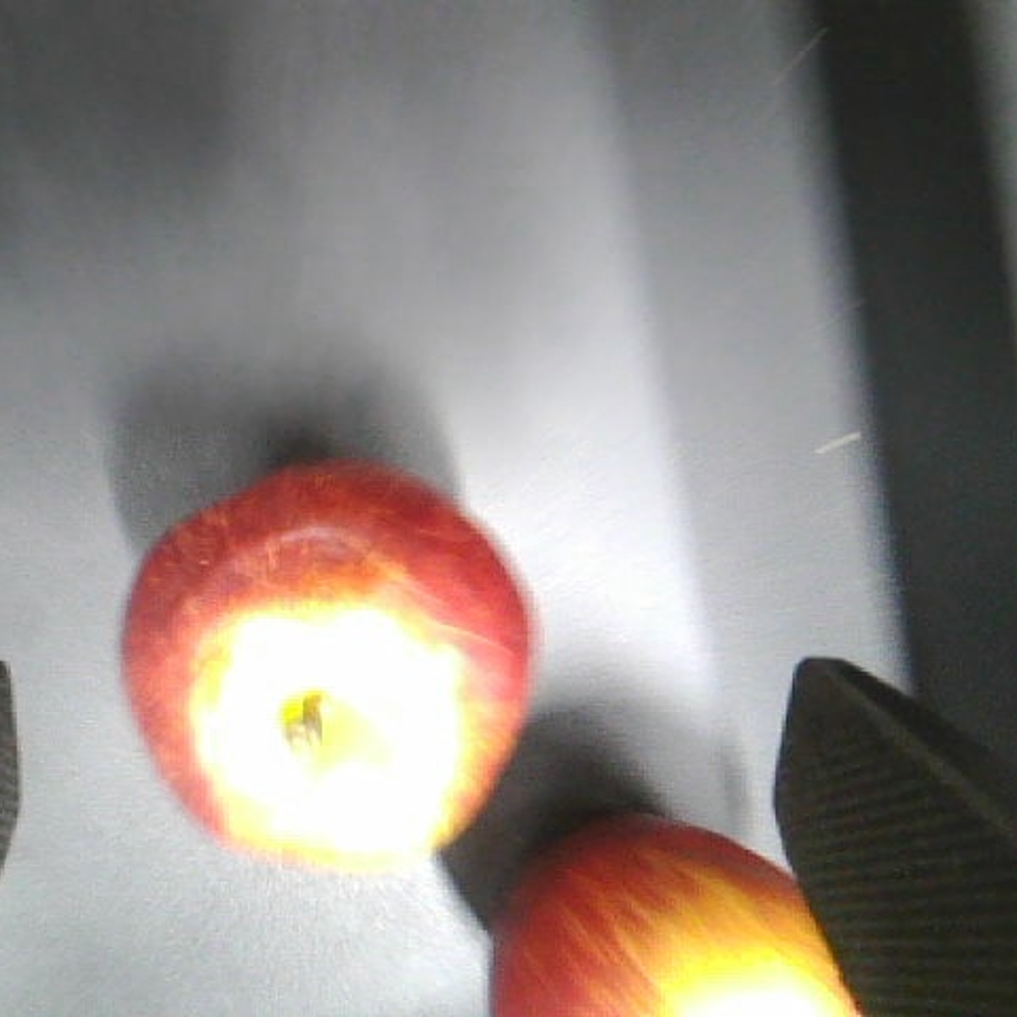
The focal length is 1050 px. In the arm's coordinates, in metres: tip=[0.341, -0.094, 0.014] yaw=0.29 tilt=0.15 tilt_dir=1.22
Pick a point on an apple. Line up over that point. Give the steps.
Apple: pixel (329, 626)
Spot straight below the gripper: (377, 617)
Error right in the image ~ -0.007 m
Error up in the image ~ -0.002 m
Image right, in the arm's axes = (cos(yaw), sin(yaw)) = (cos(0.29), sin(0.29)) = (0.958, 0.286)
Image up, in the arm's axes = (-sin(yaw), cos(yaw)) = (-0.286, 0.958)
Move = error right * image right + error up * image up = -0.007 * (0.958, 0.286) + (-0.002) * (-0.286, 0.958) = (-0.006, -0.004) m
New position = tip + move = (0.341, -0.094) + (-0.006, -0.004) = (0.335, -0.098) m
Distance to move = sqrt((-0.006)**2 + (-0.004)**2) = 0.007 m
Lined up before moving (within 0.02 m)? 0.007 < 0.02, so yes
